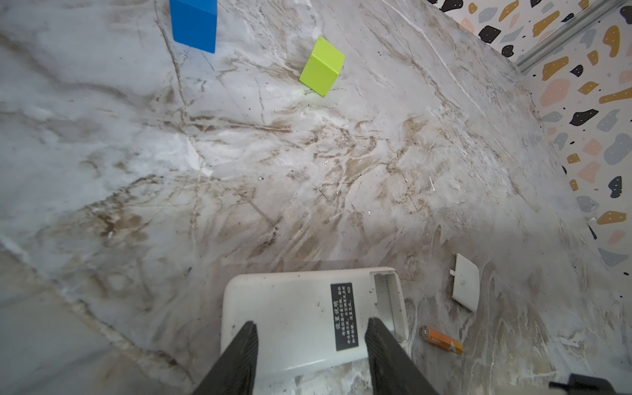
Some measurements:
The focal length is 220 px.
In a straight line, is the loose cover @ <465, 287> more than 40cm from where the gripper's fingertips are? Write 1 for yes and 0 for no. 0
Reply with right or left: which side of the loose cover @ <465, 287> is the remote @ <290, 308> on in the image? Left
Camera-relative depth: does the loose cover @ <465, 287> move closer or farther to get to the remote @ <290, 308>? Closer
